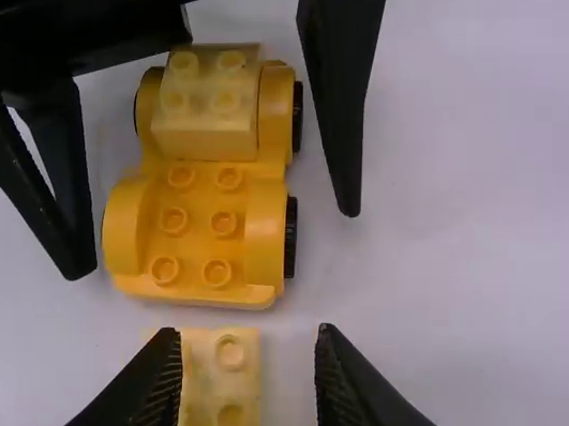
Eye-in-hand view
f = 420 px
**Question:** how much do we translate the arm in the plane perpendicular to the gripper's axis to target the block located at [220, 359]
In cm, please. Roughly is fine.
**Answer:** Left by 1 centimetre, down by 2 centimetres.

